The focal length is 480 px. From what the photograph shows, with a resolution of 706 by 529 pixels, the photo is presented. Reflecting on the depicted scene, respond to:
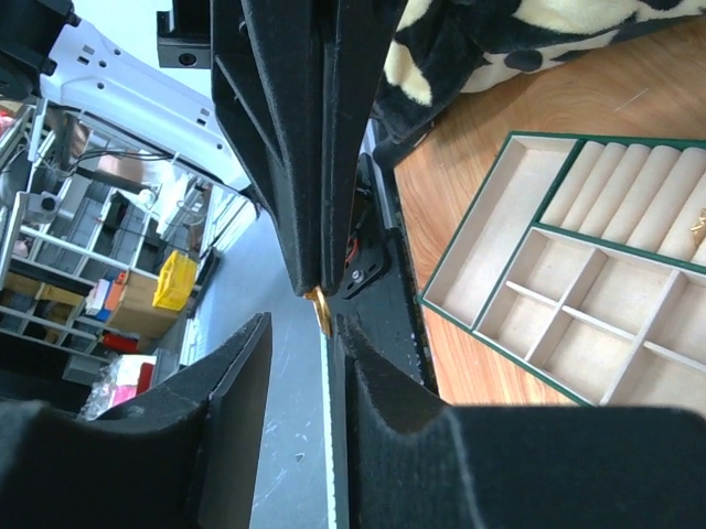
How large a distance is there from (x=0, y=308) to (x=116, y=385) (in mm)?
1584

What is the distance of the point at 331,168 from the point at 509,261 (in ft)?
0.776

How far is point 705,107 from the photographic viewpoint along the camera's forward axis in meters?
0.293

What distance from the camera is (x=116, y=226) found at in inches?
165.28

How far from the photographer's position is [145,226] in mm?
4277

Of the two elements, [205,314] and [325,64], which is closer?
[325,64]

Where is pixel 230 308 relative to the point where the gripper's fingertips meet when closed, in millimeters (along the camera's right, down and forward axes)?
(-196, 56, 654)

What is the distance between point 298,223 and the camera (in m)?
0.133

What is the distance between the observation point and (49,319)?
4320 mm

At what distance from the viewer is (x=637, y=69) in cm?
34.1

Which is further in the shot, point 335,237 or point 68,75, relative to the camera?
point 68,75

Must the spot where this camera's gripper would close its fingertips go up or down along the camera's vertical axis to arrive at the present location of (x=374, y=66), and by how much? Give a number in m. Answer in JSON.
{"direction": "up", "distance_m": 0.070}

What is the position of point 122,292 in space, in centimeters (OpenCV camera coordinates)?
(-197.4, 24.0, 392.9)

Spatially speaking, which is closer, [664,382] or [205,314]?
[664,382]

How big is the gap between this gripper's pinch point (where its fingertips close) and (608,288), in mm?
219

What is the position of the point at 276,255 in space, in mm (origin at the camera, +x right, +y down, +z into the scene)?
(-119, -15, 723)

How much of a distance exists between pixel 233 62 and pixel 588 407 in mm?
144

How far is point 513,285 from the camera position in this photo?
0.325 meters

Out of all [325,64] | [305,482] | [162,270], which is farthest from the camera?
[162,270]

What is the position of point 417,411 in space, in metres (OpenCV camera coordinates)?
(0.010, 0.022, 0.073)

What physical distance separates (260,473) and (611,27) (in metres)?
0.506

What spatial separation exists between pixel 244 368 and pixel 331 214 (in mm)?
52

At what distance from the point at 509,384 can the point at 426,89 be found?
9.49 inches

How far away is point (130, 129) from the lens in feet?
1.360

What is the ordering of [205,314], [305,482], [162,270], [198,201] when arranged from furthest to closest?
[162,270] > [198,201] > [205,314] > [305,482]

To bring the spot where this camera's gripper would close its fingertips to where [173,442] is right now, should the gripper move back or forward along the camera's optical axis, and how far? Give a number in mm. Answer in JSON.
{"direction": "back", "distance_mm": 93}

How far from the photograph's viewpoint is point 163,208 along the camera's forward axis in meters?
1.404
